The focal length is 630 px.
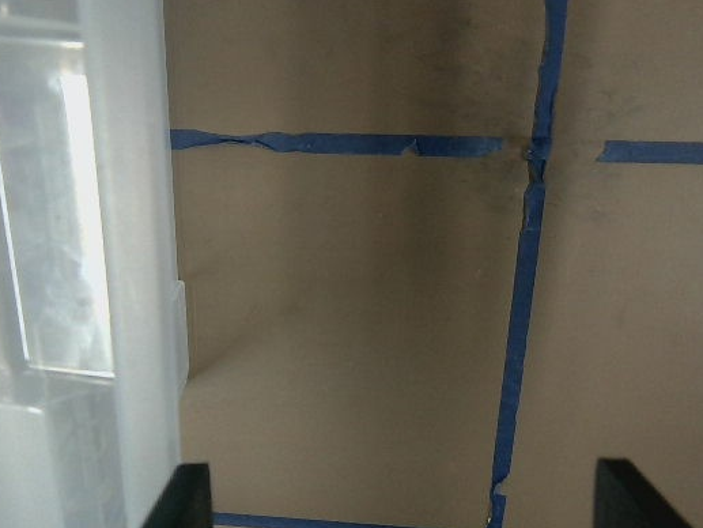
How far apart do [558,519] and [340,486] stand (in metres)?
0.130

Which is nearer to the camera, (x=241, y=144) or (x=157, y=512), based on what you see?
(x=157, y=512)

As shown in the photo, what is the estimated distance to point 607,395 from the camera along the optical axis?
34.0 centimetres

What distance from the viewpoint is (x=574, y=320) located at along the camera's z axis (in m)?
0.326

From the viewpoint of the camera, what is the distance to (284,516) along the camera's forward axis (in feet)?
1.293

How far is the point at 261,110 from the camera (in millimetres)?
300

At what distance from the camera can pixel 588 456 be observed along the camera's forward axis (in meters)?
0.356

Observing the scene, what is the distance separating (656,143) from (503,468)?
197 millimetres

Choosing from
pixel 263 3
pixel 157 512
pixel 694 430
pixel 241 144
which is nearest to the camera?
pixel 157 512

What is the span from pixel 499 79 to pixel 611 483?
0.198m

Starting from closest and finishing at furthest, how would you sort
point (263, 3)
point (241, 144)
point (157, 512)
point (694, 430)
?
point (157, 512) < point (263, 3) < point (241, 144) < point (694, 430)

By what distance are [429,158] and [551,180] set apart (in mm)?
59

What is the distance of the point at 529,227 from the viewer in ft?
1.014

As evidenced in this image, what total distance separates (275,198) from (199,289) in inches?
2.68

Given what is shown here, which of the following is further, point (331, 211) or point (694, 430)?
point (694, 430)

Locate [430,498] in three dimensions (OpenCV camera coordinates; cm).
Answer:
(4.7, 14.0, 37.8)

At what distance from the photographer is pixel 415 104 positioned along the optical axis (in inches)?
11.49

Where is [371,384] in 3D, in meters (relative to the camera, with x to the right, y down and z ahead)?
(0.011, 0.067, 0.352)

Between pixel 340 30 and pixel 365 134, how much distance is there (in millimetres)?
48

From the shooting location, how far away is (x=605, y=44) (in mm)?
274

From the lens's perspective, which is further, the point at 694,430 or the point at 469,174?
the point at 694,430

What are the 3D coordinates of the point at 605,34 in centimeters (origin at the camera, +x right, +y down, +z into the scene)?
(11.2, -10.1, 27.2)

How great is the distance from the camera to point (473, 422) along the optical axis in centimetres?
35.5
